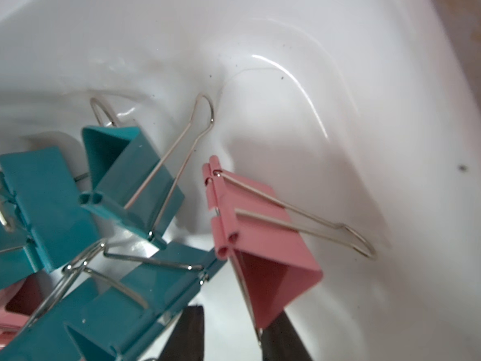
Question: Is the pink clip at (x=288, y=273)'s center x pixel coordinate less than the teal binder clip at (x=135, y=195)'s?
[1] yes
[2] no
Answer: 2

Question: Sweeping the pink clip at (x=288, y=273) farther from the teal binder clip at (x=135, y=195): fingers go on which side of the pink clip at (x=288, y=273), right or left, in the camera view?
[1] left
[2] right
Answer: 1

